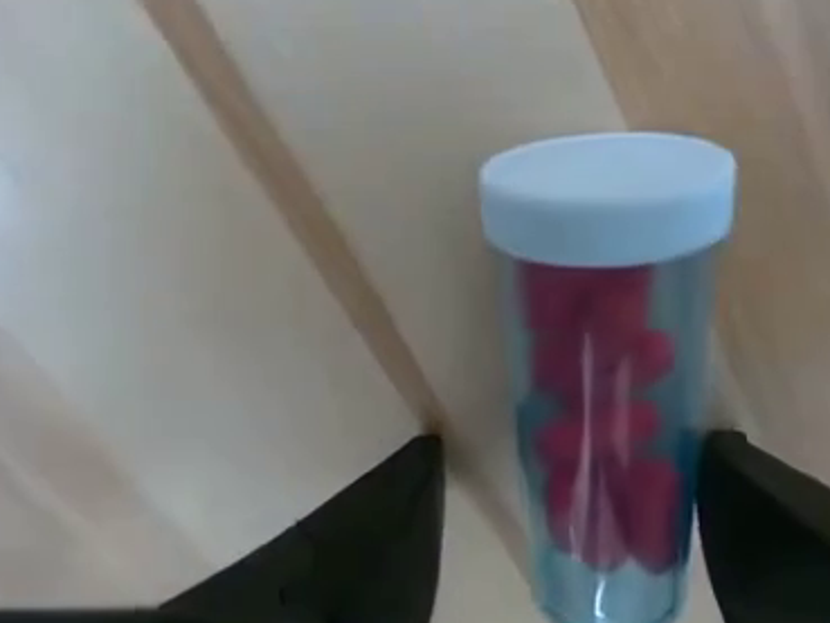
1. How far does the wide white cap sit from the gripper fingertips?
4.9 cm
